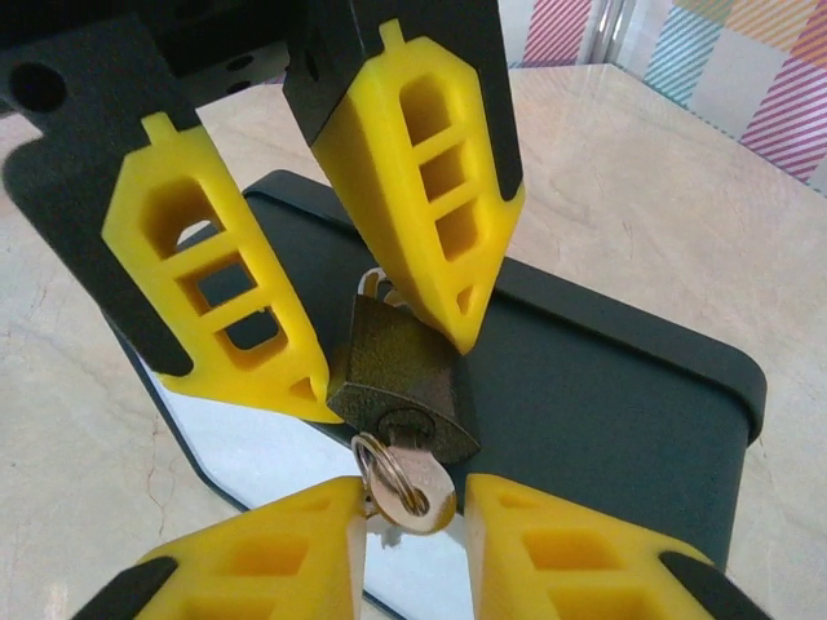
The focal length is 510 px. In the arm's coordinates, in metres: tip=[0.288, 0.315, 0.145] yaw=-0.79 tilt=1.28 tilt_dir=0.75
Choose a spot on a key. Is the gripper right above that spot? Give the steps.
Key: at (415, 491)
Spot straight below the gripper: (415, 503)
Gap right in the image ≈ 0.000 m
Gap up in the image ≈ -0.001 m
Image right, in the arm's axes = (cos(yaw), sin(yaw)) = (cos(-0.79), sin(-0.79)) = (0.704, -0.710)
Image up, in the arm's axes = (-sin(yaw), cos(yaw)) = (0.710, 0.704)
Move = gap right · image right + gap up · image up = 0.000 · (0.704, -0.710) + (-0.001) · (0.710, 0.704) = (-0.001, -0.001) m
New position = tip + move = (0.288, 0.315) + (-0.001, -0.001) = (0.287, 0.314) m
Length of the move = √((-0.001)² + (-0.001)²) = 0.001 m
Lined up (within 0.02 m)? 0.001 < 0.02, so yes
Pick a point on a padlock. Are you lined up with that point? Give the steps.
Padlock: at (396, 375)
Spot straight below the gripper: (415, 503)
Gap right in the image ≈ -0.005 m
Gap up in the image ≈ 0.018 m
Image right, in the arm's axes = (cos(yaw), sin(yaw)) = (cos(-0.79), sin(-0.79)) = (0.704, -0.710)
Image up, in the arm's axes = (-sin(yaw), cos(yaw)) = (0.710, 0.704)
Move = gap right · image right + gap up · image up = -0.005 · (0.704, -0.710) + 0.018 · (0.710, 0.704) = (0.009, 0.016) m
New position = tip + move = (0.288, 0.315) + (0.009, 0.016) = (0.297, 0.331) m
Length of the move = √(0.009² + 0.016²) = 0.018 m
Lined up (within 0.02 m)? 0.018 < 0.02, so yes
